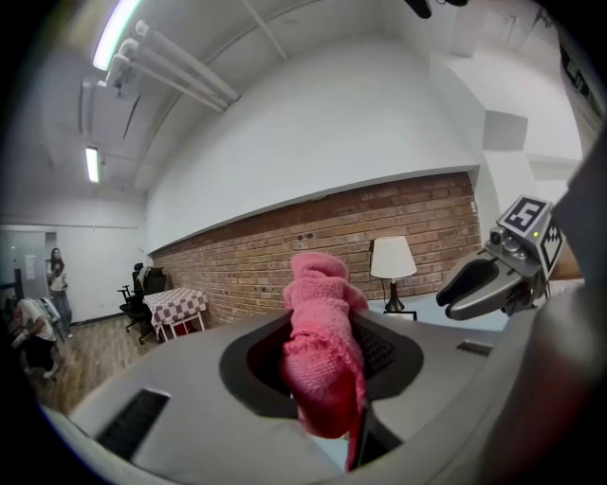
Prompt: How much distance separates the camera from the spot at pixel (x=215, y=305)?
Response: 1.328 meters

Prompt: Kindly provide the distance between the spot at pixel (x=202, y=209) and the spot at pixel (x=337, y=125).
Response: 1.326 meters

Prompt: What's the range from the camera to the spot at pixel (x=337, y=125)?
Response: 0.690 meters

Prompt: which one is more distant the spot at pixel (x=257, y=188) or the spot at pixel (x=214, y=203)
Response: the spot at pixel (x=214, y=203)

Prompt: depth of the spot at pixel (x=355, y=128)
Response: 0.655 meters

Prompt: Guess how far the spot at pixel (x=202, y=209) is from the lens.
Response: 1.163 meters

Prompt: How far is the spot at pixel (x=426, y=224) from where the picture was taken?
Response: 0.664 meters

